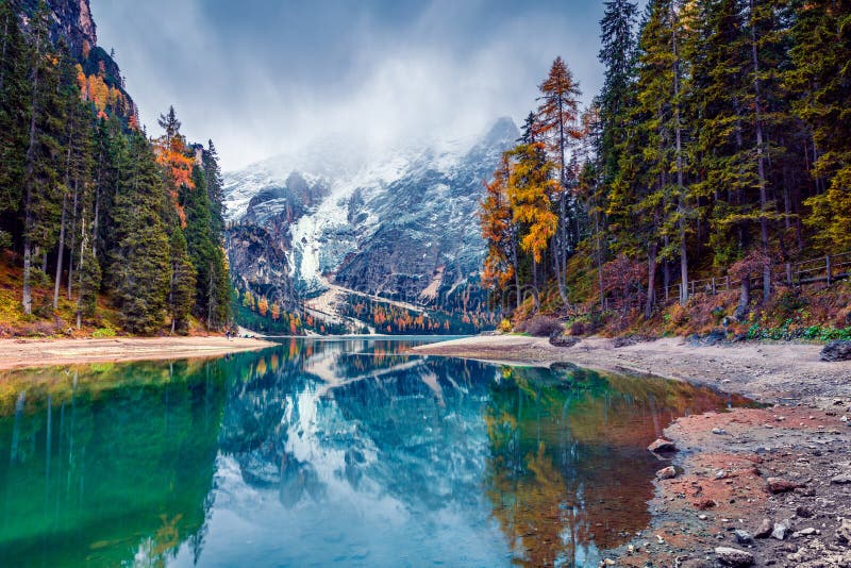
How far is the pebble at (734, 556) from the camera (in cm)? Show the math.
Edges: (715, 556), (753, 557)
True size ~ 38.6 cm
Apparent size = sqrt((753 - 715)**2 + (557 - 556)**2) = 38 px
Focal length ~ 410 px
Depth = focal length * true size / apparent size = 410 * 38.6 / 38 = 416.5 cm
